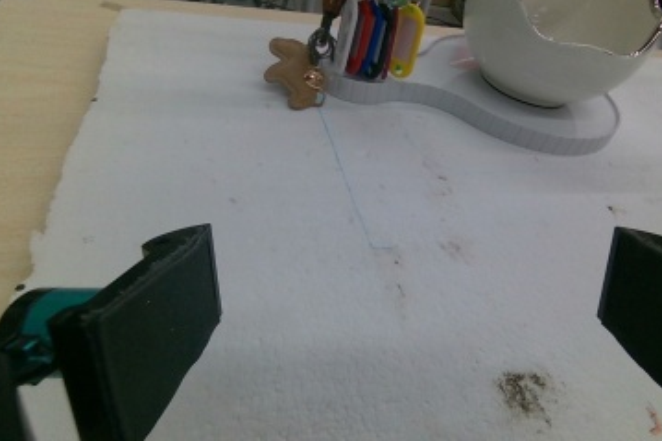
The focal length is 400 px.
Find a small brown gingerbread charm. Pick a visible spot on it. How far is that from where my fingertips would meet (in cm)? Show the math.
Where the fingertips would meet: pixel (403, 246), depth ≈ 11.4 cm
Small brown gingerbread charm: pixel (292, 72), depth ≈ 26.8 cm
Forward = object depth − fingertip depth = 26.8 − 11.4 = 15.4 cm
Right of the fingertips ≈ -6.1 cm
Down from the fingertips ≈ -10.6 cm
Distance = √(forward² + right² + down²) = √(15.4² + (-6.1)² + (-10.6)²) = 19.7 cm
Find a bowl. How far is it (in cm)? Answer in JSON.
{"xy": [557, 48], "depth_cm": 25.3}
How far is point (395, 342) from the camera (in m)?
0.165
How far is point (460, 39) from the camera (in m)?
0.374
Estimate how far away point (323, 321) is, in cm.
16.5
